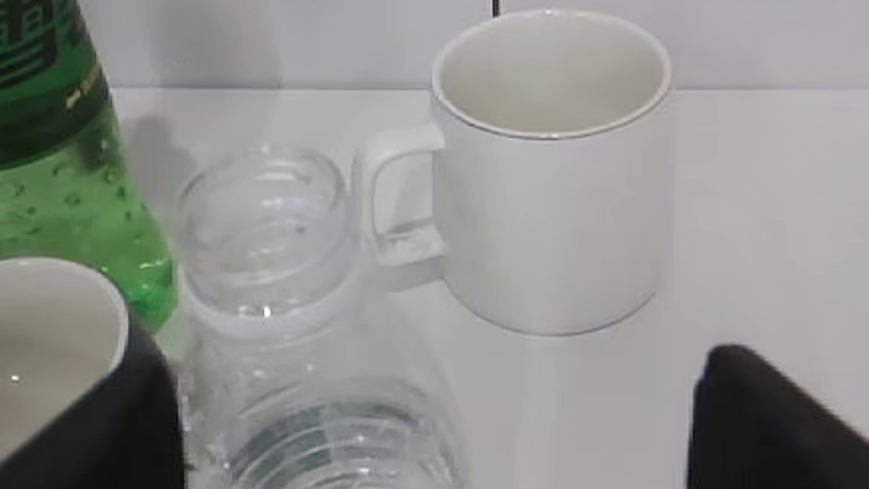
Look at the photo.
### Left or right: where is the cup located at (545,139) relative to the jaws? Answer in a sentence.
The cup located at (545,139) is positioned to the gripper's right.

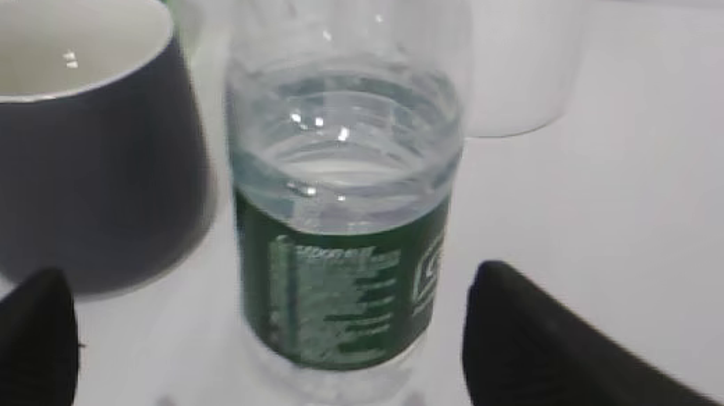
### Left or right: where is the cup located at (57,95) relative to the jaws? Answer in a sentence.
The cup located at (57,95) is positioned to the gripper's left.

